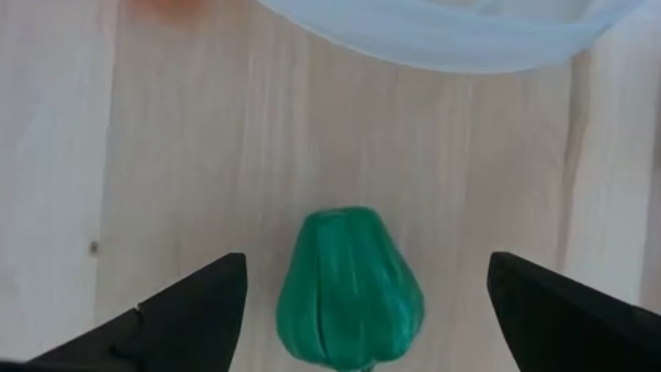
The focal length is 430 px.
So how far away from us is the point at (x=20, y=45) in this picture (inches)? Roughly is fine. Say it as you would aloud.
Answer:
Six inches
How far away from the viewer does the point at (x=58, y=107) sit (inches)? Roughly is fine. Say it as you would aloud.
Answer:
Six inches
Judge whether the point at (x=341, y=316) lies more than 2.7 inches away from the camera.
Answer:
Yes
Please report how much more distance separates the camera from the point at (x=230, y=21) than from the point at (x=143, y=325). I need it in inches. Roughly is fine. Say it as you would aloud.
Answer:
Four inches
The point at (x=308, y=4) vs the point at (x=444, y=126): is the first one nearer the camera?
Answer:
Yes
